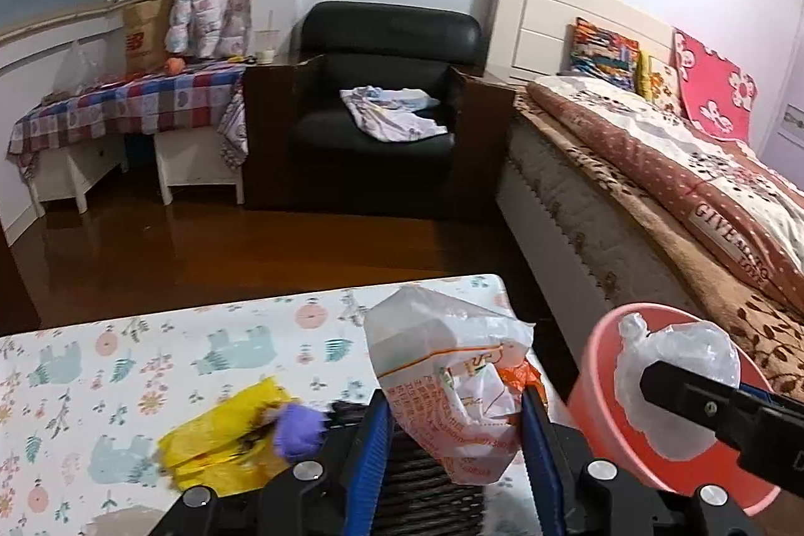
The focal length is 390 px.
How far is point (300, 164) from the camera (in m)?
1.184
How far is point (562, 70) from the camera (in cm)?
159.7
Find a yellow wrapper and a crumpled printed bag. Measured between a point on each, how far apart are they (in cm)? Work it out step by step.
Yellow wrapper: pixel (216, 444), depth: about 17.9 cm
Crumpled printed bag: pixel (454, 381), depth: about 10.8 cm
Difference in the image plane: about 14.9 cm
Depth difference = 17.9 - 10.8 = 7.1 cm
Total distance = sqrt(difference in the image plane^2 + depth difference^2) = sqrt(14.9^2 + 7.1^2) = 16.5 cm
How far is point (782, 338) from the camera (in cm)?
39.1
